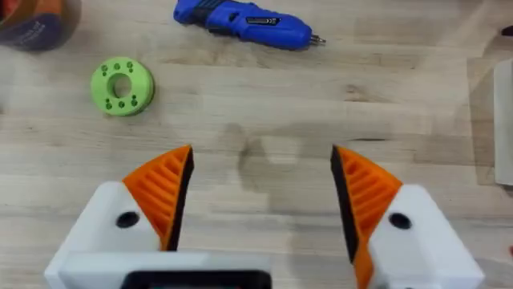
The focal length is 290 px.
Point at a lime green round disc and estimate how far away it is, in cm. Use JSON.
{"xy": [127, 105], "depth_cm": 43.7}
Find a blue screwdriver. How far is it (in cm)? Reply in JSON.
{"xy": [234, 18], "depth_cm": 42.3}
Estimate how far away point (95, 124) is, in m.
0.458
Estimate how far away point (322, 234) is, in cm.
45.6
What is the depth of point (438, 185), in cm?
45.7
